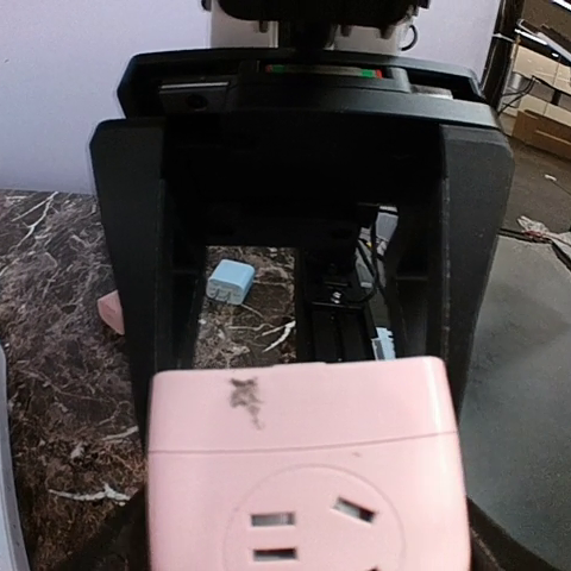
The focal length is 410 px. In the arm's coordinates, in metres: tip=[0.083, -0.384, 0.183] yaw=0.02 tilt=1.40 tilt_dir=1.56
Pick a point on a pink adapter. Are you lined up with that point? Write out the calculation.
Pink adapter: pixel (313, 466)
Where the gripper would land if lowered straight down: (300, 503)
Gap right in the picture ≈ -0.003 m
Gap up in the picture ≈ -0.009 m, after correcting for the viewing angle (in raw pixels, the point is above the landing spot)
Picture right, in the arm's axes = (cos(yaw), sin(yaw)) = (cos(0.02), sin(0.02)) = (1.000, 0.020)
Picture up, in the arm's axes = (-sin(yaw), cos(yaw)) = (-0.020, 1.000)
Move = gap right × picture right + gap up × picture up = -0.003 × (1.000, 0.020) + (-0.009) × (-0.020, 1.000) = (-0.003, -0.009) m
New position = tip + move = (0.083, -0.384) + (-0.003, -0.009) = (0.080, -0.393) m
Length of the move = √((-0.003)² + (-0.009)²) = 0.009 m
Lined up (within 0.02 m)? 0.009 < 0.02, so yes
